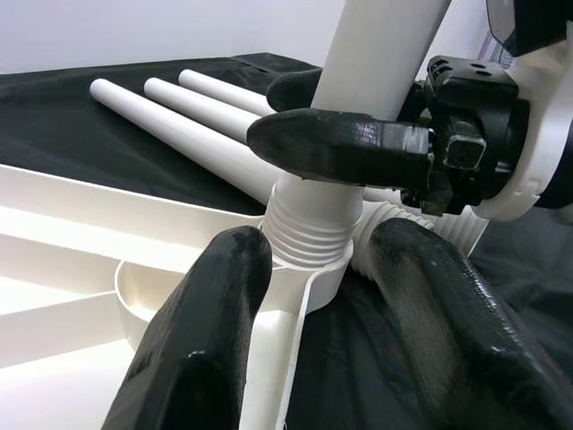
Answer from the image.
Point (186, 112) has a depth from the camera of 0.40 m.
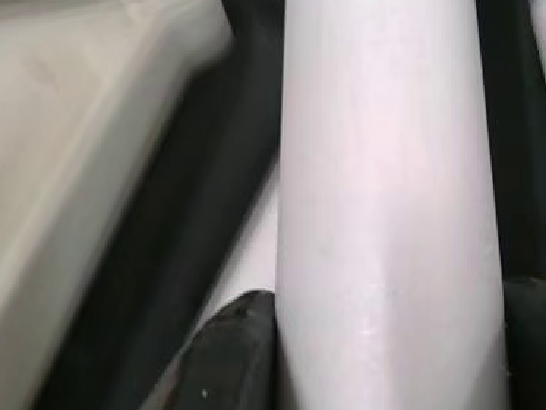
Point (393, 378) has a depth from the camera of 0.07 m.
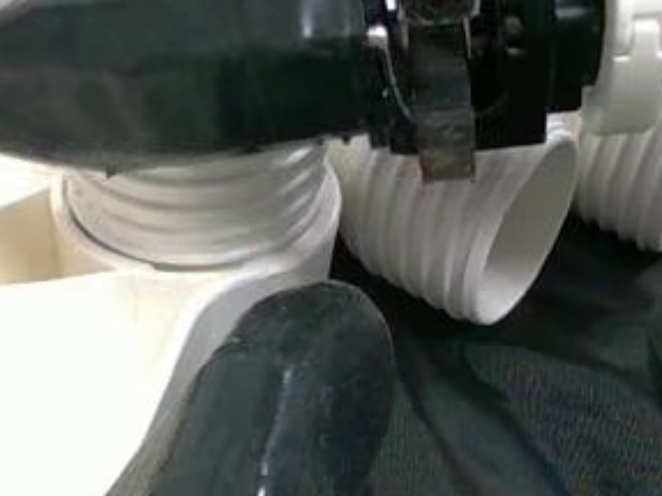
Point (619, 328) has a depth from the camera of 0.23 m.
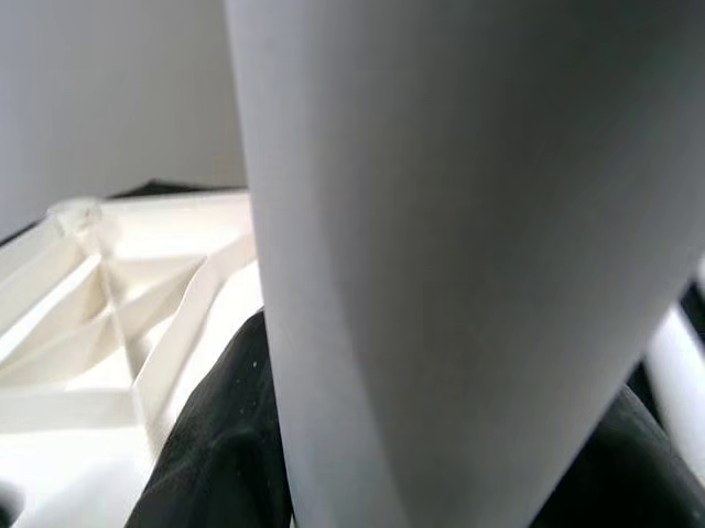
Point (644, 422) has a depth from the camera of 0.06 m.
